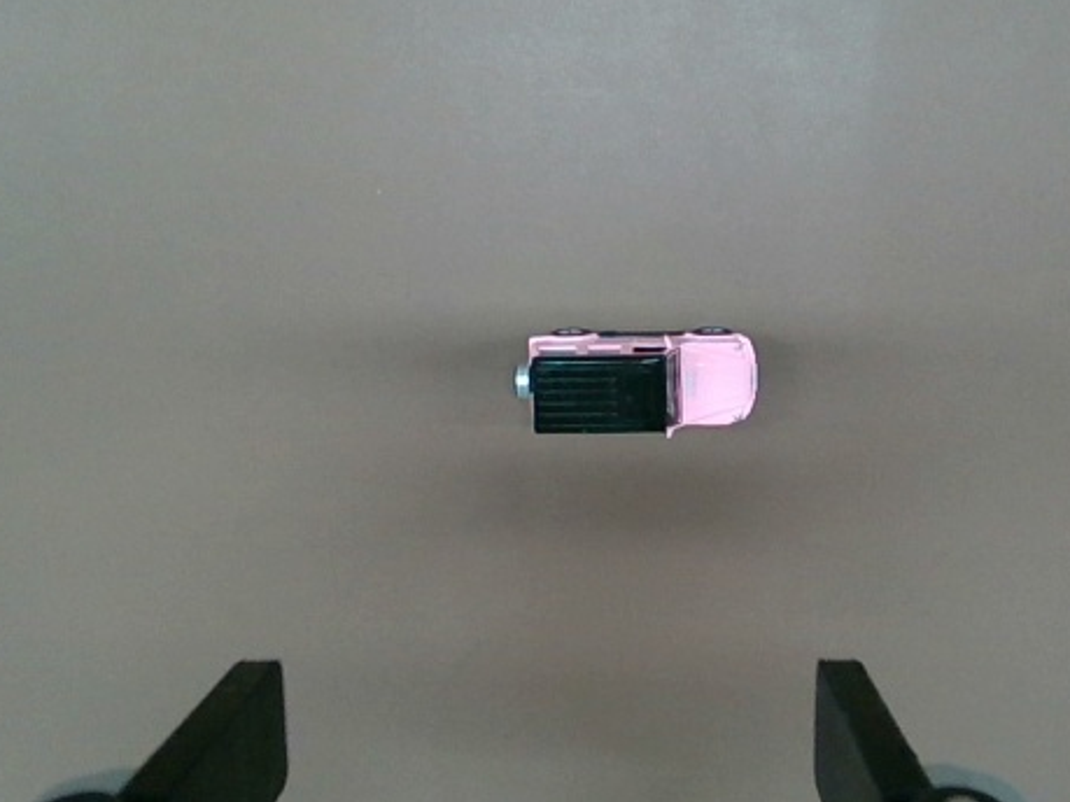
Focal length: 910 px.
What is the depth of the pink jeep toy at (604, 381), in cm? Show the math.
Real size ≈ 12.8 cm
Edge pixels: (516, 383), (756, 380)
Size in pixels = sqrt((756 - 516)^2 + (383 - 380)^2) = 240 px
Depth = focal length * real size / size in pixels = 910 * 12.8 / 240 = 48.5 cm
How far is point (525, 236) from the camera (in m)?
0.51
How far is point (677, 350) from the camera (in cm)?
47.7
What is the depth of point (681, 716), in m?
0.56
